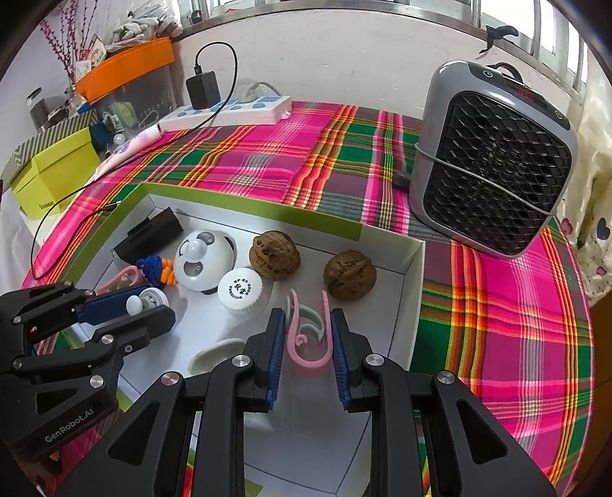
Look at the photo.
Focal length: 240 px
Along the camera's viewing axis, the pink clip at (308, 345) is 0.117 meters out.
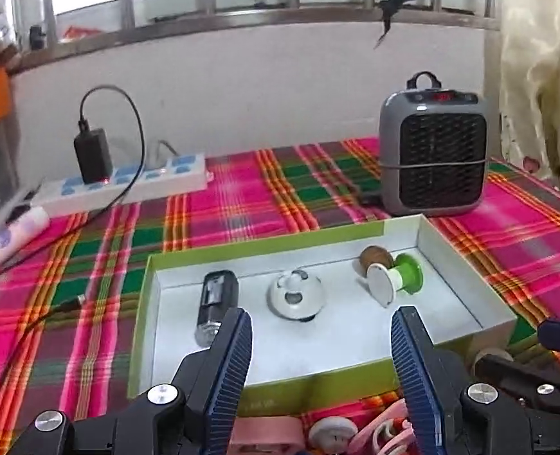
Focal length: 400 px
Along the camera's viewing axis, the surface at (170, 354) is 0.262 meters out.
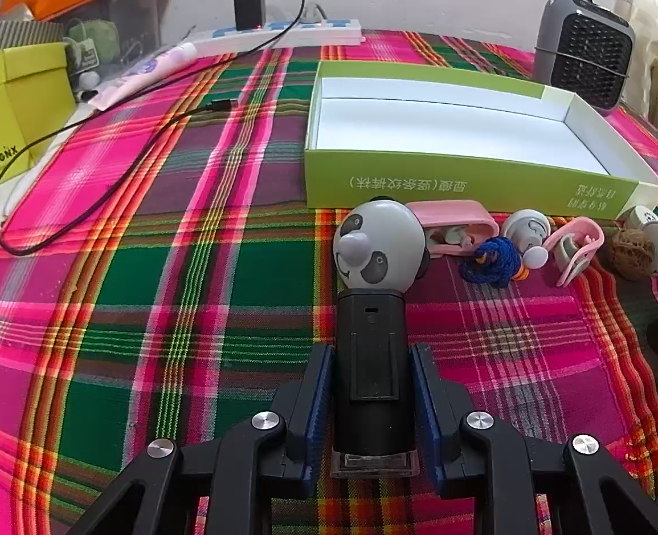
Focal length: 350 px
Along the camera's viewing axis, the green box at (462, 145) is 0.223 meters out.
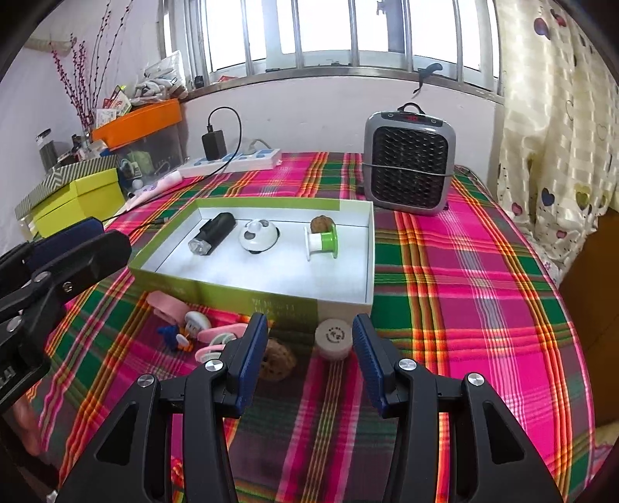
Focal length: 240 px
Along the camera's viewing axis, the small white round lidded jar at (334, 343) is 0.151 meters out.
